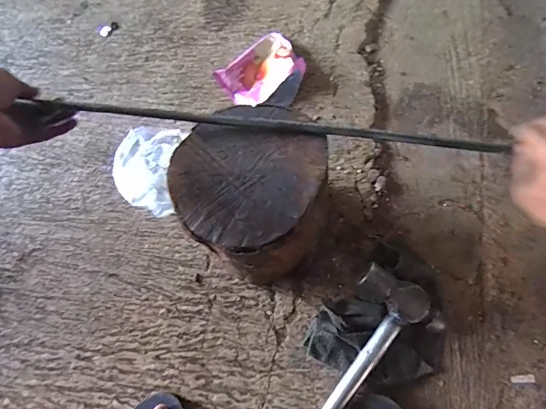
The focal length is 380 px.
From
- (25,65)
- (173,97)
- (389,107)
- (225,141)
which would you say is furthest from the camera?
(25,65)

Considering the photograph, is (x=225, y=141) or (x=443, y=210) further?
(x=443, y=210)

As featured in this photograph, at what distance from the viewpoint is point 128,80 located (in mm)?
807

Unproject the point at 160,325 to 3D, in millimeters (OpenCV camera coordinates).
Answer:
(-178, 194, 622)

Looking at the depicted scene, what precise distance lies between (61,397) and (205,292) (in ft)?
0.88

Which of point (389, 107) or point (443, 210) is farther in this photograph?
point (389, 107)

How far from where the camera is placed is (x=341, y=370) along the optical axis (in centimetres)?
53.6

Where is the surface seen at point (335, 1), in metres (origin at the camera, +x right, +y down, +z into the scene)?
(0.129, -0.419, 0.770)

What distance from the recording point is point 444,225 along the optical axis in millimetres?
583

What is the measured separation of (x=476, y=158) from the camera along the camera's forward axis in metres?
0.61

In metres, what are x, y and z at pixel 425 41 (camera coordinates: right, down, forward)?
(0.297, -0.319, 0.710)

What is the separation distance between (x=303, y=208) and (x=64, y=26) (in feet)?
2.65

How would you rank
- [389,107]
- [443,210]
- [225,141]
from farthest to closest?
[389,107] > [443,210] > [225,141]

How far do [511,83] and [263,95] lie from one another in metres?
0.46

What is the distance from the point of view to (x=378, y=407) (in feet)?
1.67

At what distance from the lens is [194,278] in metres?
0.64

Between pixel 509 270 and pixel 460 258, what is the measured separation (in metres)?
0.07

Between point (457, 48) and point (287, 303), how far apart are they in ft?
1.86

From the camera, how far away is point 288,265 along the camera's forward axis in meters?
0.56

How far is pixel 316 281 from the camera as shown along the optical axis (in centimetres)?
59.7

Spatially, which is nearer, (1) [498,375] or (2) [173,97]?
(1) [498,375]

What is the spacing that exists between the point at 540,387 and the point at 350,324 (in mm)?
280

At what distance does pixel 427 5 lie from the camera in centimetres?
73.1
